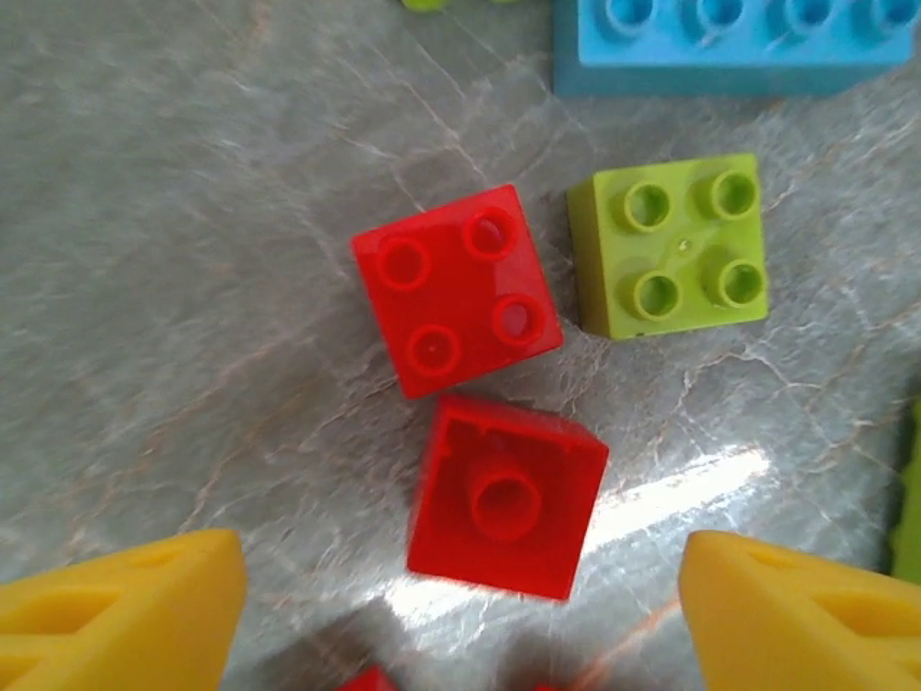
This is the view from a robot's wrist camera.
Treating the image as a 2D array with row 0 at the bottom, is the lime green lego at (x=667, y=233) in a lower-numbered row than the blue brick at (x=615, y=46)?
Yes
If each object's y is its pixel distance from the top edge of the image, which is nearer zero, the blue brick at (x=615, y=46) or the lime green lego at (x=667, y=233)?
The blue brick
